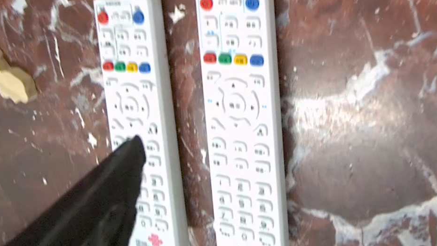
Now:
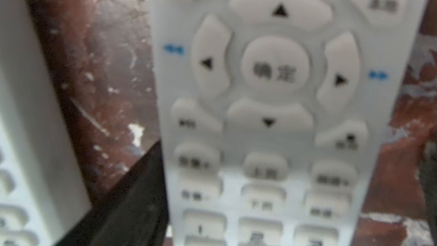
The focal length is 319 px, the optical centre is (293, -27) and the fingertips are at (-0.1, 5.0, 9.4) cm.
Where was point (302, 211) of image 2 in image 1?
[253, 169]
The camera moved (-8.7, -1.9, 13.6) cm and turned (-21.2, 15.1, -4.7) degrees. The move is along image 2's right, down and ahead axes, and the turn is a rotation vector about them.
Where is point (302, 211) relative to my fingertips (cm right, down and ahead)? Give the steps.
Same point in image 1: (253, 169)
Lens distortion: small, but non-square pixels can throw off triangulation
Depth by eye ≈ 7.5 cm
Right of the camera ≈ 0.2 cm
Down from the camera ≈ 5.2 cm
Offset = (right, down, depth) − fingertips = (0.2, 5.2, 7.5) − (-0.1, 5.0, 9.4) = (0.3, 0.2, -1.9) cm
Between the fingers? yes
